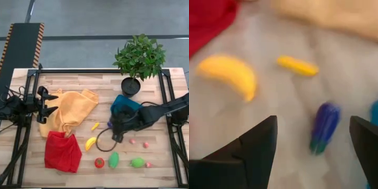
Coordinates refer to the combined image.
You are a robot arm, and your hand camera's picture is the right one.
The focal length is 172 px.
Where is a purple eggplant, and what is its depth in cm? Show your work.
Position in the image: (324, 126)
Edge pixels: (314, 124), (333, 133)
Span in the image = sqrt((333 - 314)**2 + (133 - 124)**2) = 21 px
Actual span ~ 3.1 cm
Distance = focal length * actual span / span in the image = 172 * 3.1 / 21 = 25.4 cm
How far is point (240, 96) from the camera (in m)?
0.270
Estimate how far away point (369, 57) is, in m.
0.289
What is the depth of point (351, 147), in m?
0.258
